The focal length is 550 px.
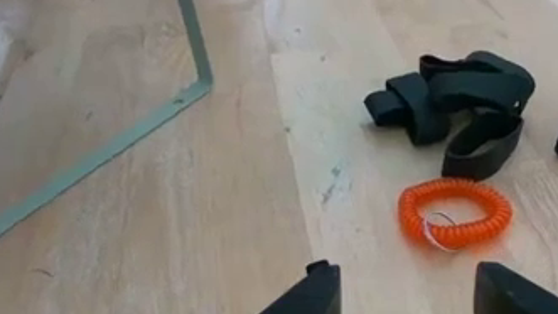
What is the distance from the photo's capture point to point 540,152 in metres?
0.30

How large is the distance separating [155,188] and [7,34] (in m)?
0.25

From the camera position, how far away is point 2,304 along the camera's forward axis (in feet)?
0.88

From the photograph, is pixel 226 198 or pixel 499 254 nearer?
pixel 499 254

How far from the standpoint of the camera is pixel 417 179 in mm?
295

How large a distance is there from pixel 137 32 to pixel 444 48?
24.4 cm

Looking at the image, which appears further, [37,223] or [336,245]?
[37,223]

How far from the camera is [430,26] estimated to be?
1.382ft

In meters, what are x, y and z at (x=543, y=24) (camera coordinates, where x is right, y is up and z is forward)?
(0.206, 0.104, 0.405)

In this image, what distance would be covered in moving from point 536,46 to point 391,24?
4.42 inches

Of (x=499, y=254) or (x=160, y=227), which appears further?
(x=160, y=227)

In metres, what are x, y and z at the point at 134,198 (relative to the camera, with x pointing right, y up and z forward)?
(-0.079, -0.023, 0.313)

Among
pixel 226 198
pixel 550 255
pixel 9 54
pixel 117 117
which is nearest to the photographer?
pixel 550 255

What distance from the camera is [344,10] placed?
455mm

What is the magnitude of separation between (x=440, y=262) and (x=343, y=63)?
0.19 metres

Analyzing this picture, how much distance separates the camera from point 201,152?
1.101 ft

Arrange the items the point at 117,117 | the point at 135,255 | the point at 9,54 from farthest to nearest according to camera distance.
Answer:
the point at 9,54, the point at 117,117, the point at 135,255

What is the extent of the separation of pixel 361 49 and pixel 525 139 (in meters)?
0.15

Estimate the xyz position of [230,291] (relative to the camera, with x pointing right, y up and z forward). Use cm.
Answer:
(-2.2, -6.3, 25.6)

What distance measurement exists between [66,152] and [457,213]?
0.24 m

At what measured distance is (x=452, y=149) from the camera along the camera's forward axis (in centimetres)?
29.3

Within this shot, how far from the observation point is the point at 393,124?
330 mm

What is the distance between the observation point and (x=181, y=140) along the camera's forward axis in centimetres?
34.8
